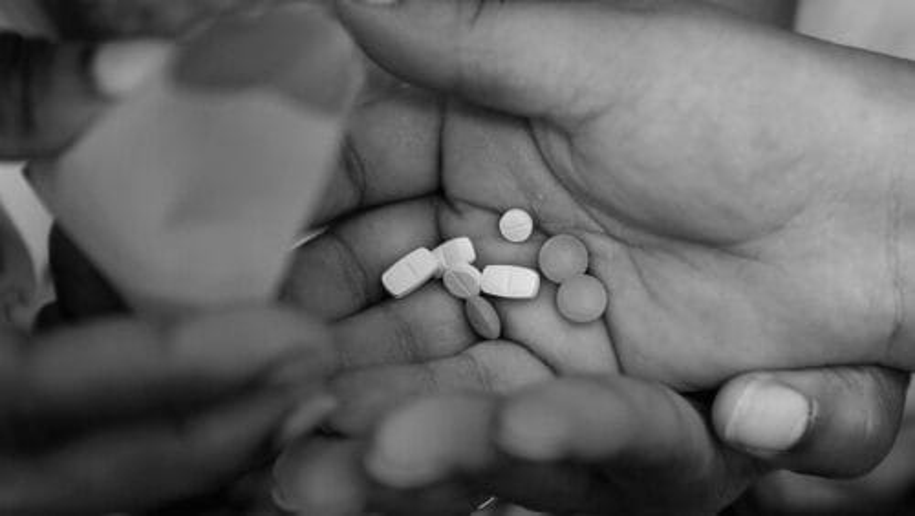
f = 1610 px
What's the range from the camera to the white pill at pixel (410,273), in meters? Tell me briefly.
0.335 meters.
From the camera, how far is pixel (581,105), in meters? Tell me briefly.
0.326 meters or so.
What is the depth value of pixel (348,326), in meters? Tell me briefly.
0.332 meters, roughly.
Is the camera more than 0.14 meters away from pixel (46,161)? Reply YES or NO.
YES.
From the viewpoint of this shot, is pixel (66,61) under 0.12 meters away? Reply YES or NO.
NO.
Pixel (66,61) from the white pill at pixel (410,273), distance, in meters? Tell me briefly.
Roughly 0.087 meters in a straight line.
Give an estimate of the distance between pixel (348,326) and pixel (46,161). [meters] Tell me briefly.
Straight line: 0.080 meters.
